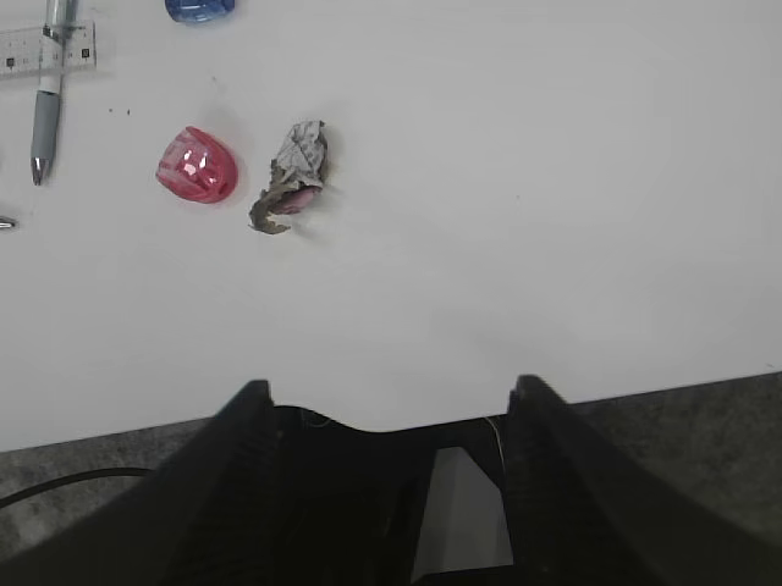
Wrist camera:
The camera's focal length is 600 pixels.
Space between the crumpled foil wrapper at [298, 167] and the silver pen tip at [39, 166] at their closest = 141 mm
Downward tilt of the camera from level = 80 deg
